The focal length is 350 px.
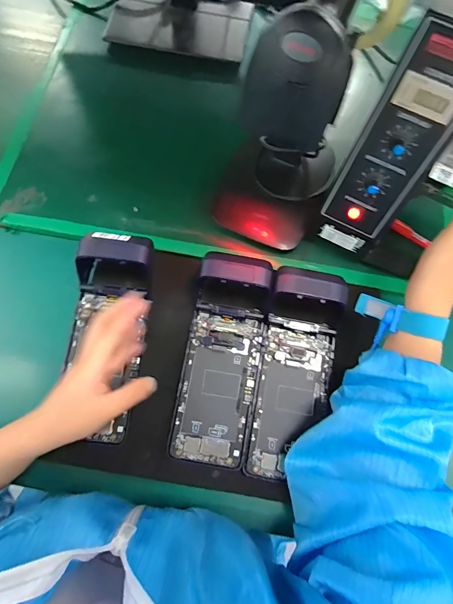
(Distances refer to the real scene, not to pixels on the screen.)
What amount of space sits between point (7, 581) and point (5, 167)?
0.448m

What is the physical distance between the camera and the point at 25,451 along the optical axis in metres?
0.287

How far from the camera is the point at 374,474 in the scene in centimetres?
29.8

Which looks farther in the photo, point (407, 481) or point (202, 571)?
point (407, 481)

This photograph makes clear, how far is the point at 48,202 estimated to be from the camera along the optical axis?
43.9cm

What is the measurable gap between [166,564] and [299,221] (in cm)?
36.0

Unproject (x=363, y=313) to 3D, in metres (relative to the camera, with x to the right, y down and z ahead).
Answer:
(0.142, 0.012, 0.359)

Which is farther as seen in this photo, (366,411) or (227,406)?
(227,406)

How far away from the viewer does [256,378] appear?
0.378 meters

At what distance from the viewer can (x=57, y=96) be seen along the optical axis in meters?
0.495

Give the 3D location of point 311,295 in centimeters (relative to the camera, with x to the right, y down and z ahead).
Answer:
(9.0, -0.6, 36.8)

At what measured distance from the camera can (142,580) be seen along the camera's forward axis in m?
0.217

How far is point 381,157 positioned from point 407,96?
51mm

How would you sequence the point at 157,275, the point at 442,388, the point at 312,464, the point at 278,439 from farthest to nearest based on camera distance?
1. the point at 157,275
2. the point at 278,439
3. the point at 312,464
4. the point at 442,388

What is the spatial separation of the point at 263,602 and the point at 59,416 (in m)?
0.200

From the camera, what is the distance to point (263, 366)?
15.00 inches

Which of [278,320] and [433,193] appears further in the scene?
[278,320]

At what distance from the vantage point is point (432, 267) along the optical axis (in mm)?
304

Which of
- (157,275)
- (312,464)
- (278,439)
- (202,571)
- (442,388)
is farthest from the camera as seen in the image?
(157,275)

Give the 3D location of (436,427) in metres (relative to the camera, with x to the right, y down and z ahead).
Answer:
(0.193, 0.115, 0.319)

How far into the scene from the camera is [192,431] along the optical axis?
360 millimetres

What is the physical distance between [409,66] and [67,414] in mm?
393

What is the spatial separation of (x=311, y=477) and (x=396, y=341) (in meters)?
0.151
